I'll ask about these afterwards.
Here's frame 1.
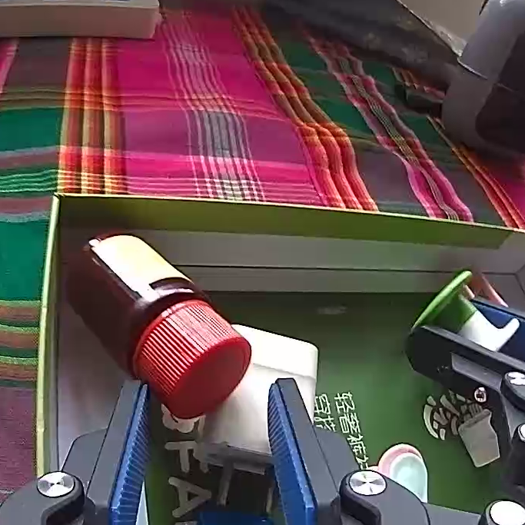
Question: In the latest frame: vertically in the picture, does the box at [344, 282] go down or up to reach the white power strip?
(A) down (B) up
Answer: B

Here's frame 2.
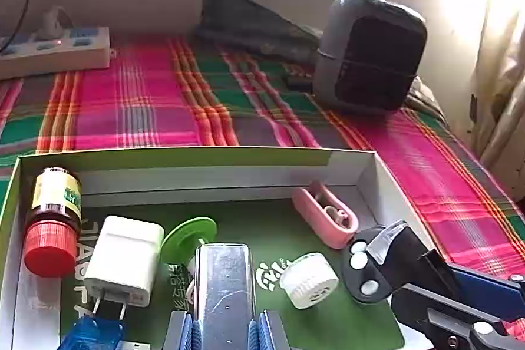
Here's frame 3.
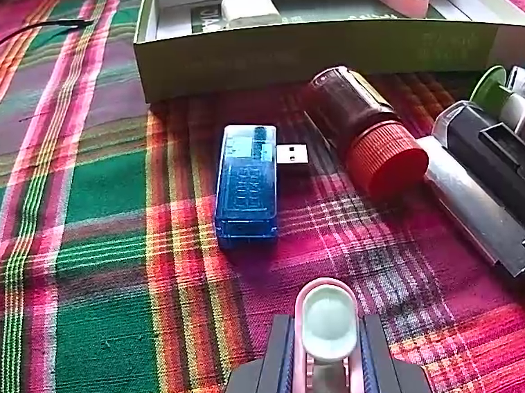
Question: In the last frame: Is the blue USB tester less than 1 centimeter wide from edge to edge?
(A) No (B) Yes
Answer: A

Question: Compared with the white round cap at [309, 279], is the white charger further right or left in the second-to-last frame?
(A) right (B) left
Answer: B

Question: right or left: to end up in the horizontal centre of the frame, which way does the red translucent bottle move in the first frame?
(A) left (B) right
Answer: B

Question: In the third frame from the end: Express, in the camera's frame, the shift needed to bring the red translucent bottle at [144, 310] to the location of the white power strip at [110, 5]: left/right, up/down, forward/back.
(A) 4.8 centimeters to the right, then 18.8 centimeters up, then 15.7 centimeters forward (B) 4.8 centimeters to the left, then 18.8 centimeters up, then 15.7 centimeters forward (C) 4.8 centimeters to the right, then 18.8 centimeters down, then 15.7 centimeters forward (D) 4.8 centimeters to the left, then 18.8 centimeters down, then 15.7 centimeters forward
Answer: B

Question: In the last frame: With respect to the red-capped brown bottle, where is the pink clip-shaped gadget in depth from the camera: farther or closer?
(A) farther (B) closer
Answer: B

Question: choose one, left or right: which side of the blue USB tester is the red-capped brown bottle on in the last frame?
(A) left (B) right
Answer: B

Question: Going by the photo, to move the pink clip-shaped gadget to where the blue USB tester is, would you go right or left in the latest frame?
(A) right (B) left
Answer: B

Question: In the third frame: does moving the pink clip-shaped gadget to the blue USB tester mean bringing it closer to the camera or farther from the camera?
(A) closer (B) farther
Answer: B

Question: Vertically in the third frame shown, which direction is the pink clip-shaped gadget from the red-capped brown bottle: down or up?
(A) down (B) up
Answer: A

